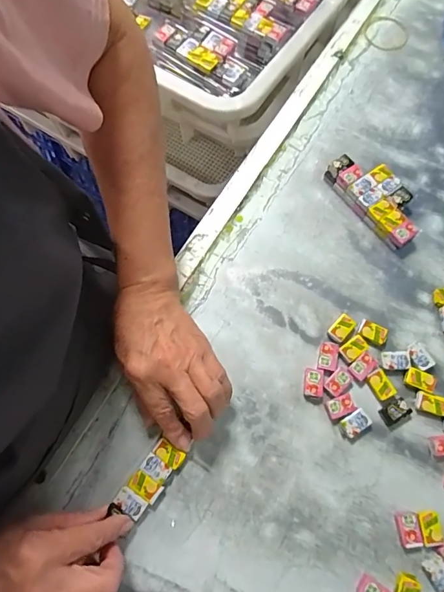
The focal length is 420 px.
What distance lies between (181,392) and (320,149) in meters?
0.332

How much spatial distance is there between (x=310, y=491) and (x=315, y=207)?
291mm

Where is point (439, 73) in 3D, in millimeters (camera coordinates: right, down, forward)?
(276, -282, 539)

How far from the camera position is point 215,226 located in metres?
0.454

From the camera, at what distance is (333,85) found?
53.4 cm

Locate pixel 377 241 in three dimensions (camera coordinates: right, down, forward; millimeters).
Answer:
(167, -58, 450)

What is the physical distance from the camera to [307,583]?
334mm

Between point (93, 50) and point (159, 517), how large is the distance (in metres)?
0.367

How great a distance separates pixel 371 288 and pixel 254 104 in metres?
0.251

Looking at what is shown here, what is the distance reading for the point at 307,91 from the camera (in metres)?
0.534

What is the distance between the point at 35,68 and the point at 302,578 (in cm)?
41.5

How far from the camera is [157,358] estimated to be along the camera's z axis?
335 mm

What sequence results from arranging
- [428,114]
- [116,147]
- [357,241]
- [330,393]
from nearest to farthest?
1. [116,147]
2. [330,393]
3. [357,241]
4. [428,114]

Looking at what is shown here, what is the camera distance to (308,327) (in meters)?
0.413

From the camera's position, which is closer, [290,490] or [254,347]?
[290,490]

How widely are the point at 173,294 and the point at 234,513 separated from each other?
7.74 inches

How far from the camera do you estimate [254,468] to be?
36.7cm

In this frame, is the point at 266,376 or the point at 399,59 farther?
the point at 399,59

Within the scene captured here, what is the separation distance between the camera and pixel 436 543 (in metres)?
0.339

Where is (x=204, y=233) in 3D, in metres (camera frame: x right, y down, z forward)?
(-0.018, -0.066, 0.450)

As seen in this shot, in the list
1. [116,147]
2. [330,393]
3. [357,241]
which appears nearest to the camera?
[116,147]

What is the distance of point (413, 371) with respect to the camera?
0.389m
